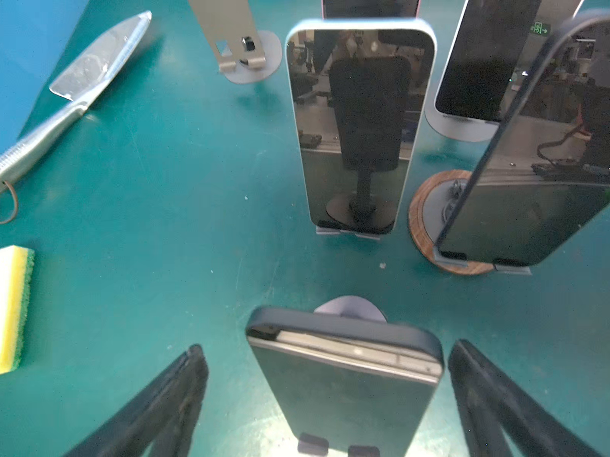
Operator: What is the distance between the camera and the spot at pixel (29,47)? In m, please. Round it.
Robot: 0.38 m
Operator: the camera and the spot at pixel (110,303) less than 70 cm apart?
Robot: yes
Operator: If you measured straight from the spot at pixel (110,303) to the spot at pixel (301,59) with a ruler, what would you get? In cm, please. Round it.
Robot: 29 cm
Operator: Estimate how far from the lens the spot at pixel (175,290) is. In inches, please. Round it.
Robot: 11 in
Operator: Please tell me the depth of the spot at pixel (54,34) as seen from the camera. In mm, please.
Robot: 406 mm
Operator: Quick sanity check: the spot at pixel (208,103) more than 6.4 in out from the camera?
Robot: yes
